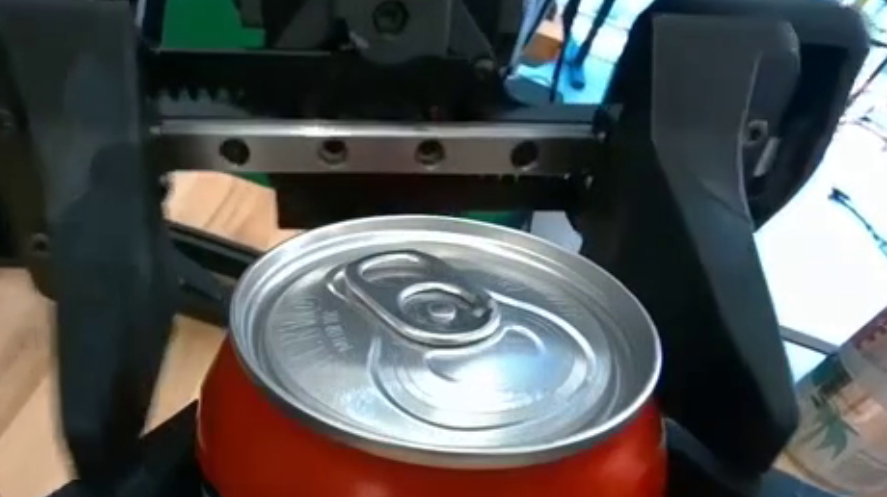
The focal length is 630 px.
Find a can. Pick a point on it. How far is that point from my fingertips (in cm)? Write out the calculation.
Where the fingertips would meet: at (433, 434), depth ≈ 10.9 cm
Can: at (434, 459), depth ≈ 6.2 cm
Ahead = object depth − fingertip depth = 6.2 − 10.9 = -4.7 cm
Right of the fingertips ≈ -0.4 cm
Down from the fingertips ≈ -0.5 cm
Distance = √(ahead² + right² + down²) = √((-4.7)² + (-0.4)² + (-0.5)²) = 4.7 cm
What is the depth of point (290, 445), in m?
0.068
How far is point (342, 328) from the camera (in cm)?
7.7
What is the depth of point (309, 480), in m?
0.067
